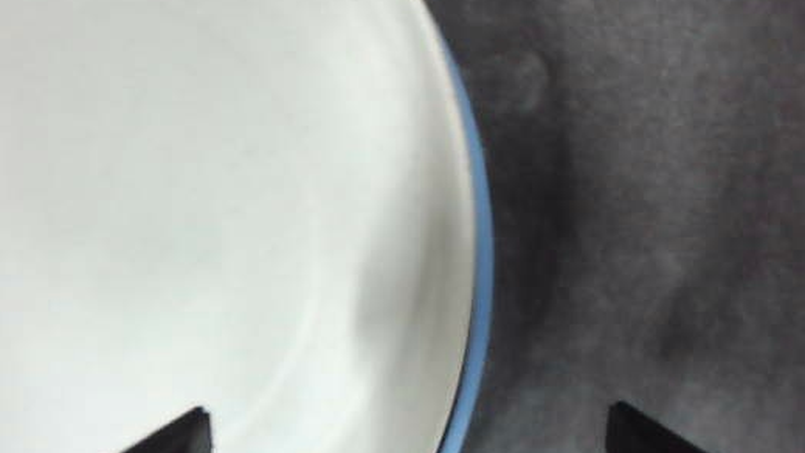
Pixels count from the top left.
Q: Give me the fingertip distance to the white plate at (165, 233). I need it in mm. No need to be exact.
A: It measures 89 millimetres.
